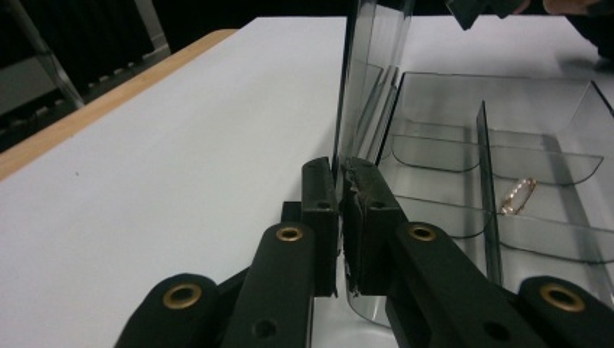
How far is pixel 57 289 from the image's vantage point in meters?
0.178

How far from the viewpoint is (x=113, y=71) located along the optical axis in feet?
6.603

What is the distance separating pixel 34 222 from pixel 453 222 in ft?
0.920

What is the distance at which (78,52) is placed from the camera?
1.801 metres

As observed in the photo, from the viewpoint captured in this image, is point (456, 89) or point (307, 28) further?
point (307, 28)

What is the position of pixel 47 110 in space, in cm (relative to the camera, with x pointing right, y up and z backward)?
(-144.2, 35.2, -173.0)

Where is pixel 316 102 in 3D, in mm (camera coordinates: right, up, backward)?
(10, 73, -317)

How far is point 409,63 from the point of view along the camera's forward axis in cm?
36.8

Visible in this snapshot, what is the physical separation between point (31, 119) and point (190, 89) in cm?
189.5

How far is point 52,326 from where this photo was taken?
16.1 centimetres

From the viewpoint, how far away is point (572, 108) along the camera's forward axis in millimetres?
218

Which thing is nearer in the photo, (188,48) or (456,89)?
(456,89)

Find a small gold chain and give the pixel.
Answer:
(517, 196)

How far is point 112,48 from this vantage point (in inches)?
77.44

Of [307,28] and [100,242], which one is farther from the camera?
[307,28]

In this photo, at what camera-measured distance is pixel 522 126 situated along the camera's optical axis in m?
0.242

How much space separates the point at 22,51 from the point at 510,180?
1.837m

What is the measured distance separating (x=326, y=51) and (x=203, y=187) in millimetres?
278
